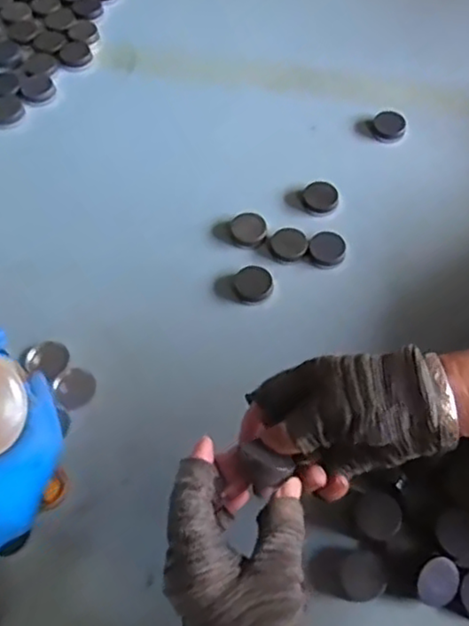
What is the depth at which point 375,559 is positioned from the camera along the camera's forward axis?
0.468 meters

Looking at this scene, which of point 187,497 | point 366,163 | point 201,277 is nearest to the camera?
point 187,497

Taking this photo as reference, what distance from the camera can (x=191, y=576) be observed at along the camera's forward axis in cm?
34.4

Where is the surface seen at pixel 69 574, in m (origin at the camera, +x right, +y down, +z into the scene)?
(-0.113, 0.181, 0.473)

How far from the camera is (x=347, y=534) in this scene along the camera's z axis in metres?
0.474

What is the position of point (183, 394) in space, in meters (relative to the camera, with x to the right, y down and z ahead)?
(-0.040, 0.066, 0.541)

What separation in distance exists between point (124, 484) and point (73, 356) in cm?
11.6

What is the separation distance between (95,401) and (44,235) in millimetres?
178

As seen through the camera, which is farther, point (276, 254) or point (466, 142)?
point (466, 142)

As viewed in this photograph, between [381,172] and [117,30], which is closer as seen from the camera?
[381,172]

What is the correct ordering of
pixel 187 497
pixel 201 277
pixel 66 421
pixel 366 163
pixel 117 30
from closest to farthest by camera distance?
pixel 187 497, pixel 66 421, pixel 201 277, pixel 366 163, pixel 117 30

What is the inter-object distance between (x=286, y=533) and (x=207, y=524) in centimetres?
4.5

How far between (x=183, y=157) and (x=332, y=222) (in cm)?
16.3

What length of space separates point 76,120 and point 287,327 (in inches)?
12.72

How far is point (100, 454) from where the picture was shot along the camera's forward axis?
0.521 m

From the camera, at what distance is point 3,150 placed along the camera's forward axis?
2.197 ft

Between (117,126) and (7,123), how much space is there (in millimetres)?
110

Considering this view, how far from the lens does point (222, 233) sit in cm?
61.6

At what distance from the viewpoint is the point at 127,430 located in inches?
20.85

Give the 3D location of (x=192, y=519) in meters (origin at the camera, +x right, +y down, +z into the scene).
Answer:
(-0.021, 0.109, 0.354)

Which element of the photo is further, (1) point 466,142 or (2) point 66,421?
(1) point 466,142

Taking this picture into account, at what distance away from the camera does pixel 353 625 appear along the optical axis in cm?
45.2

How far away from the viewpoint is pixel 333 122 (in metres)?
0.685
